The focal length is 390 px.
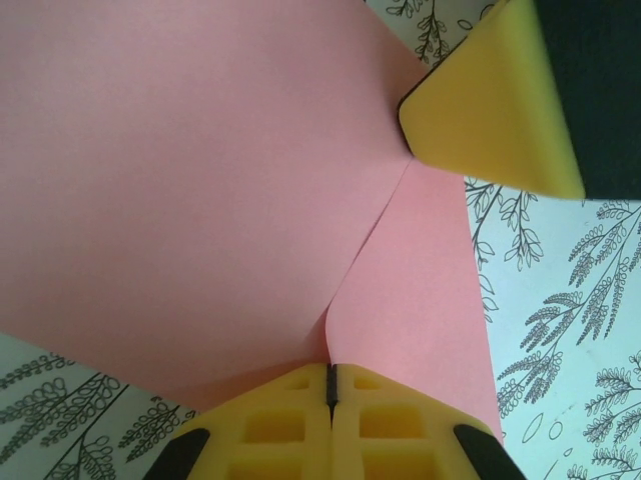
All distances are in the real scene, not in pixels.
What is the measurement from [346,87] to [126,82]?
0.046 metres

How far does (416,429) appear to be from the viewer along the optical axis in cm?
6.9

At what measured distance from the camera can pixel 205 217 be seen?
0.266 feet

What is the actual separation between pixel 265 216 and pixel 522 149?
0.170 ft

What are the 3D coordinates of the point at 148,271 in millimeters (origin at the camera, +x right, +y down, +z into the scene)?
(-35, 6, 78)

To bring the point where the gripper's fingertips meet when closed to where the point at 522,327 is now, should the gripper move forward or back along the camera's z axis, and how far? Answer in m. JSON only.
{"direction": "forward", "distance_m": 0.025}

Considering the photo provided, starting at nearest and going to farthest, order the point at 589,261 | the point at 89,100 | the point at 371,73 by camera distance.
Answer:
the point at 89,100, the point at 371,73, the point at 589,261

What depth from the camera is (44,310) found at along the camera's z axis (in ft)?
0.236

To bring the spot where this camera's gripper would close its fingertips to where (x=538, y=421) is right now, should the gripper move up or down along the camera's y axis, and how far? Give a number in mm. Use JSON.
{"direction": "down", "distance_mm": 25}

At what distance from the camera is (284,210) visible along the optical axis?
87 mm

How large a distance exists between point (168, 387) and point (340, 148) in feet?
0.211

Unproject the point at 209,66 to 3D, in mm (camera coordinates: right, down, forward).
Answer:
(-23, -35, 78)

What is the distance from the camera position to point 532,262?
0.118 m

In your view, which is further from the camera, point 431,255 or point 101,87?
point 431,255

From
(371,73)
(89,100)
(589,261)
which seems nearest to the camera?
(89,100)

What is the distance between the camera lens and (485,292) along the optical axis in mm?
112

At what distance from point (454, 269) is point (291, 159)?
0.177 ft

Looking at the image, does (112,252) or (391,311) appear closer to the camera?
(112,252)

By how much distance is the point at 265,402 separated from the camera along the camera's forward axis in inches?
2.80

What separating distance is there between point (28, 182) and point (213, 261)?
36 millimetres

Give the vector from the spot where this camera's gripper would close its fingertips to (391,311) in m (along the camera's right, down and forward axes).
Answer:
(0.015, -0.016, 0.007)

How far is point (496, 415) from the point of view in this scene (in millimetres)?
119

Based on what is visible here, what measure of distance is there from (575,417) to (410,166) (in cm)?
10.9

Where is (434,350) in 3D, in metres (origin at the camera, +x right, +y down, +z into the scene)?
(0.030, 0.030, 0.107)

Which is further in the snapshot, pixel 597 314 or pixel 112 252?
pixel 597 314

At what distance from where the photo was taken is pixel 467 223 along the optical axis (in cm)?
10.7

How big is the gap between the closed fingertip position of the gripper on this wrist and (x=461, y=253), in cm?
4.9
